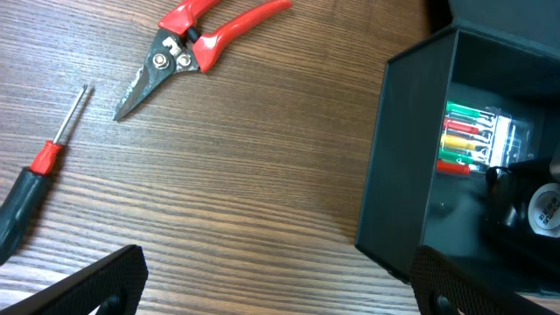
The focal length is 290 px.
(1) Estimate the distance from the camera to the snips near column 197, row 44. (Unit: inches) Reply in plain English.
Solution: Roughly 8.7 in from the viewpoint.
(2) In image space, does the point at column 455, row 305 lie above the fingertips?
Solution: No.
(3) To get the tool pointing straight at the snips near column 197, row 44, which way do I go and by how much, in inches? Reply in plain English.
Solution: Go 2.5 in left and 2.2 in up.
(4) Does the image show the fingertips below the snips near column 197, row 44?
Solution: Yes.
